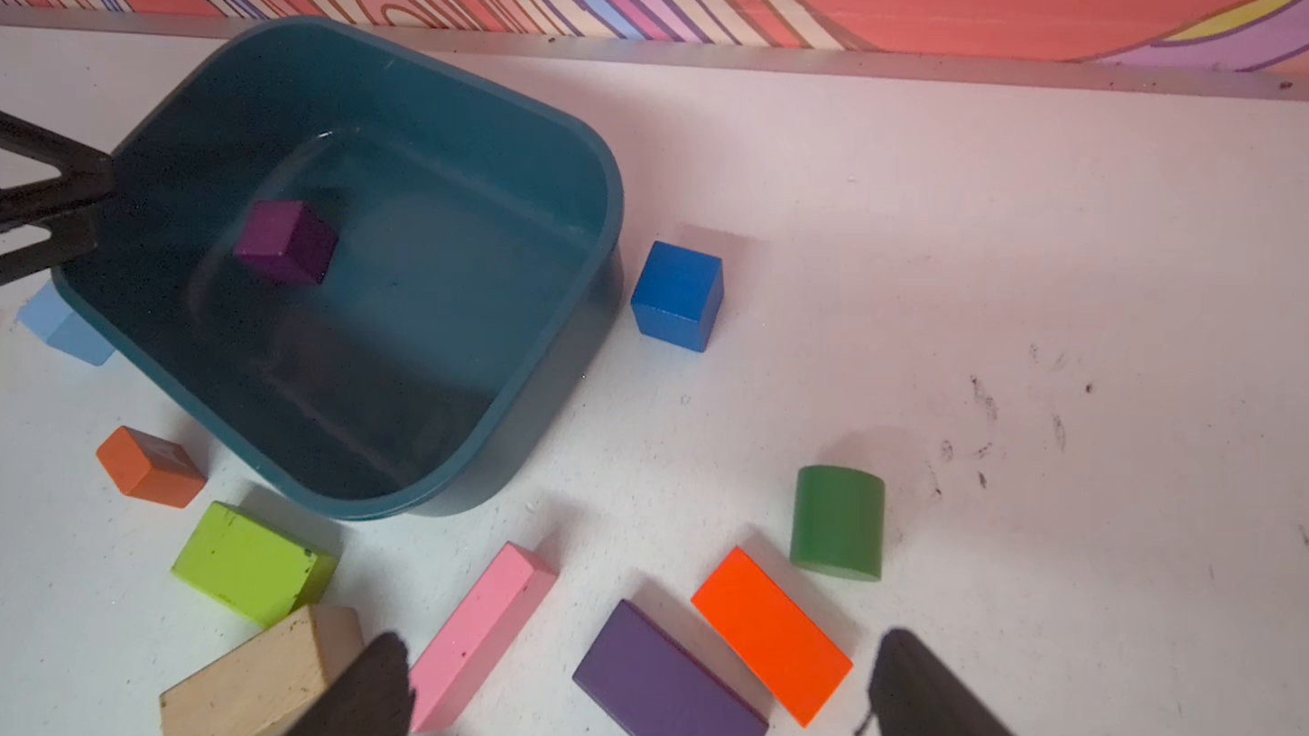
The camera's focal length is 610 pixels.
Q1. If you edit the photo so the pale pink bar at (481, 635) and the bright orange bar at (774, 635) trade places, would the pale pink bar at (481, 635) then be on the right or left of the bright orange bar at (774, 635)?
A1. right

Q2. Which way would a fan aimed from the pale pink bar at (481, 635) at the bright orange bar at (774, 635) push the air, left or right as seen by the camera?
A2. right

